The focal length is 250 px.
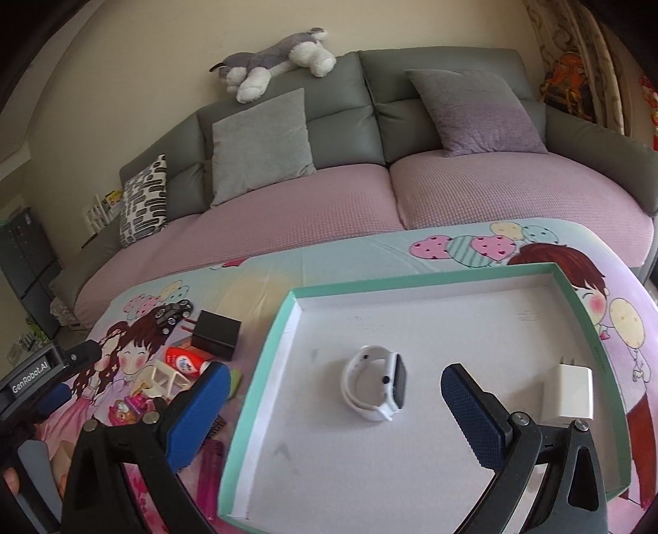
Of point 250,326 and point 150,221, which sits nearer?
point 250,326

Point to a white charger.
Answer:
(569,390)

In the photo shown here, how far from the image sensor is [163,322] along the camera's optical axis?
319 millimetres

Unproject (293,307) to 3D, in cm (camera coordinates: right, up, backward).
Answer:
(-4.3, -1.9, -26.9)

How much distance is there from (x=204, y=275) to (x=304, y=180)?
1.464 ft

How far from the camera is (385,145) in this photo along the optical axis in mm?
805

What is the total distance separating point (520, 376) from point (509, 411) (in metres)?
0.032

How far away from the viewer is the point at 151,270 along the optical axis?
59.0 centimetres

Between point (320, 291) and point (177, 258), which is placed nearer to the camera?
point (320, 291)

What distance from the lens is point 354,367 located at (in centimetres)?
19.5

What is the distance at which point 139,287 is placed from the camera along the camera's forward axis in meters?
0.498

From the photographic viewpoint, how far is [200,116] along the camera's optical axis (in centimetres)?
89.6

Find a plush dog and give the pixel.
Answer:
(280, 58)

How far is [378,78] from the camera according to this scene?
72.2cm

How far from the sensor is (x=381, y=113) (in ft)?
2.522

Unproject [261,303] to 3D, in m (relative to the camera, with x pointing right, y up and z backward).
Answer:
(-0.093, -0.017, -0.315)

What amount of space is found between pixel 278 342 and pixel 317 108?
3.065ft

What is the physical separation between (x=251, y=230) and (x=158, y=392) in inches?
16.20

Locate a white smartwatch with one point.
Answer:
(376,387)

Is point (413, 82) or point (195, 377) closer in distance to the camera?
point (195, 377)

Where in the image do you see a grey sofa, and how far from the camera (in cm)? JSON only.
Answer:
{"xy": [411, 103], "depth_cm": 70.4}

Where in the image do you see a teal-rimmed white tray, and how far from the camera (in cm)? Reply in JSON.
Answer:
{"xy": [263, 362], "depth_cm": 21.0}
